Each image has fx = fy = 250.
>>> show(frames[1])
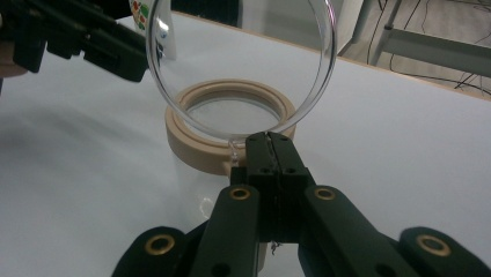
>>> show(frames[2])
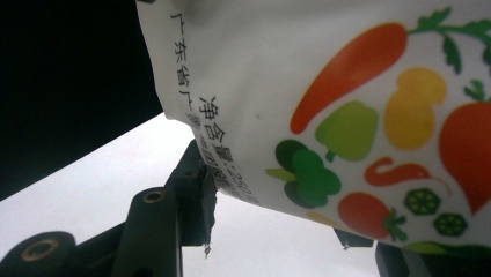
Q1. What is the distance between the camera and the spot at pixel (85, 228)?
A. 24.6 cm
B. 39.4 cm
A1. A.

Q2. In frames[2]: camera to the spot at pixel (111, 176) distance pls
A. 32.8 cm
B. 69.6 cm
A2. A.

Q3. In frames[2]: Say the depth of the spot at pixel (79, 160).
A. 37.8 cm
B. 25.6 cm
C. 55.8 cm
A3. A.

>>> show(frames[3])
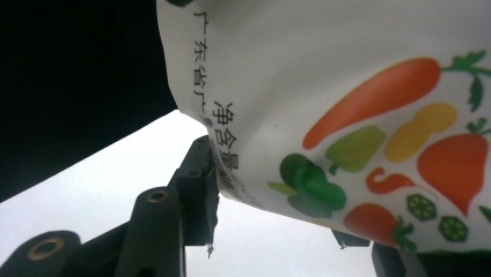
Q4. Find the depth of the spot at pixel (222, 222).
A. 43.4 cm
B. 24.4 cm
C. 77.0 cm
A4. B.

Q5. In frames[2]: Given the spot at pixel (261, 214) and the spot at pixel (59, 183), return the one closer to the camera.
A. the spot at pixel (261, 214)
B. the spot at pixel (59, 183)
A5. A.

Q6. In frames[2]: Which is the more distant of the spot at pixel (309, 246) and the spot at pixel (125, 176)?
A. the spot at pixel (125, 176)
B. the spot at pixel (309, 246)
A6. A.

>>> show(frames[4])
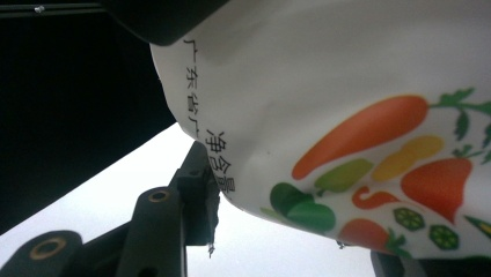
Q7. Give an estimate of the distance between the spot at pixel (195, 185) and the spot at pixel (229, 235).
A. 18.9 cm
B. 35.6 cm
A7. A.

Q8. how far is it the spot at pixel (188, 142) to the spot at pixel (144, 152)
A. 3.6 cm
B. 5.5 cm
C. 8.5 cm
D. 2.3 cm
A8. C.

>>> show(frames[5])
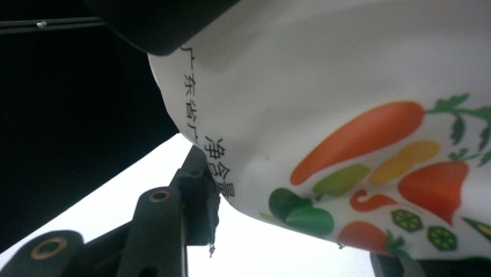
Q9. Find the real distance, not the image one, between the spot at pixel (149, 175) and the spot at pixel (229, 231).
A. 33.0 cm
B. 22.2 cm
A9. B.

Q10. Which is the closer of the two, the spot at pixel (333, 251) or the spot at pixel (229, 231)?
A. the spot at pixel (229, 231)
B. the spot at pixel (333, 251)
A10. B.

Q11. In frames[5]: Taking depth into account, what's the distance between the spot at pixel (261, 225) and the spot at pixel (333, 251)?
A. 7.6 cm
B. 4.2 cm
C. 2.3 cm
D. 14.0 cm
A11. A.

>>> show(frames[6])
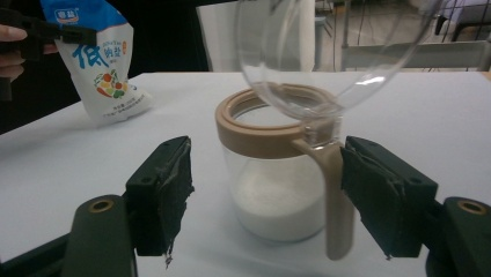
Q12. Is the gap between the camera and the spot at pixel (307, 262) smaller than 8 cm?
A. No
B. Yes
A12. A.

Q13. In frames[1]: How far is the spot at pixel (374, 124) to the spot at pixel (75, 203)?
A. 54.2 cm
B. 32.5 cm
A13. B.

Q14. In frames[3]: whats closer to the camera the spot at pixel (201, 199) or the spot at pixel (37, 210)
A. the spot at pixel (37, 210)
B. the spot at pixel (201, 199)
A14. B.

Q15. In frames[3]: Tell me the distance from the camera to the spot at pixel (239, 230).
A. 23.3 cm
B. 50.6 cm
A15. A.

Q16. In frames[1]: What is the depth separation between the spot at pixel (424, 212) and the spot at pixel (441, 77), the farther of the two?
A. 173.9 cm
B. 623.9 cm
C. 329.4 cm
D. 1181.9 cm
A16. A.

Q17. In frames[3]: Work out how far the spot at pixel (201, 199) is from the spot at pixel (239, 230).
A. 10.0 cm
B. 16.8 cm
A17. B.

